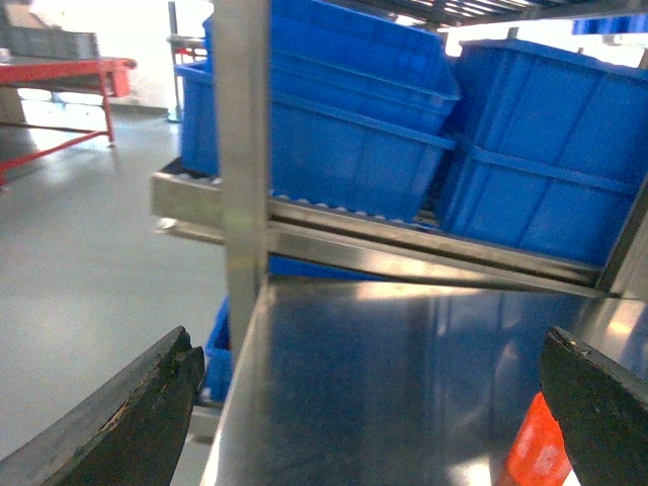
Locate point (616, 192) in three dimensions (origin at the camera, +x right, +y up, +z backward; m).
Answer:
(0.466, 0.096, -0.662)

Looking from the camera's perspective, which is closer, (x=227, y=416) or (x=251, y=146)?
(x=227, y=416)

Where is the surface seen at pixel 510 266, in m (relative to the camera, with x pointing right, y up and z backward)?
(0.309, -0.026, -0.700)

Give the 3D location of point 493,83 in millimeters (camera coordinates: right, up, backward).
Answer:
(246, 255, -614)

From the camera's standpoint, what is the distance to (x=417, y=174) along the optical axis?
72.1 centimetres

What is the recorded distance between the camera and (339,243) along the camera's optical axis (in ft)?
2.124

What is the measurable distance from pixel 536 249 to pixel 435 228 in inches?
7.10

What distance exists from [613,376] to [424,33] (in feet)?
2.394

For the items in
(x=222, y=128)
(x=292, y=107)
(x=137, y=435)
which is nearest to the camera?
(x=137, y=435)

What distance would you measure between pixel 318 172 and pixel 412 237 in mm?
201

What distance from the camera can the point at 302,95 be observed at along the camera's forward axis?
0.670 meters

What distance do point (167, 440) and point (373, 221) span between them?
608 mm

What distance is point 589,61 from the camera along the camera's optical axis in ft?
1.864

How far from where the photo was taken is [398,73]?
73.5 centimetres

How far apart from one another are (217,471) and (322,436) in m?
0.100

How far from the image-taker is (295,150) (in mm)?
710

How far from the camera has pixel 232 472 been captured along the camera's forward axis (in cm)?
35.7

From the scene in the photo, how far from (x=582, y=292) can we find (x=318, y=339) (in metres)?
0.467

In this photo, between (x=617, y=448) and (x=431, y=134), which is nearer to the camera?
(x=617, y=448)

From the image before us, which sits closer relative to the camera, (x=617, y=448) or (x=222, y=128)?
(x=617, y=448)

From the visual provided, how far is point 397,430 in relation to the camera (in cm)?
40.8

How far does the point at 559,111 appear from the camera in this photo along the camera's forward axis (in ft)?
2.012

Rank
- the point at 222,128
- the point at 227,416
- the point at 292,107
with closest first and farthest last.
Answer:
the point at 227,416
the point at 222,128
the point at 292,107
